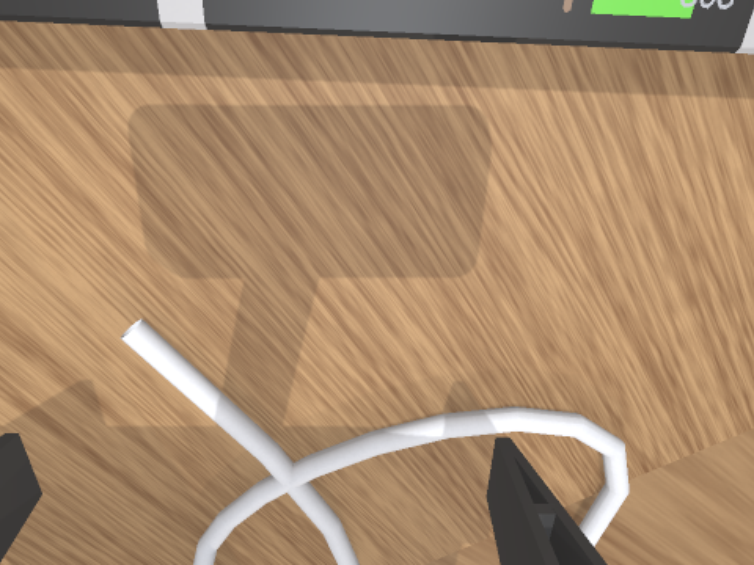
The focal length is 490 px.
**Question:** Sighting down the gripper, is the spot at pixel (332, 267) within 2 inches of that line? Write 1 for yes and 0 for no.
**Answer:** 1

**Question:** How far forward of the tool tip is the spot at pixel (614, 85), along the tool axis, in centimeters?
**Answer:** 3.5 centimeters.

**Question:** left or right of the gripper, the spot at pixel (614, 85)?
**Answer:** Right.

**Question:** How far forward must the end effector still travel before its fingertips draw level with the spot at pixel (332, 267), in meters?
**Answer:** 0.035 meters.

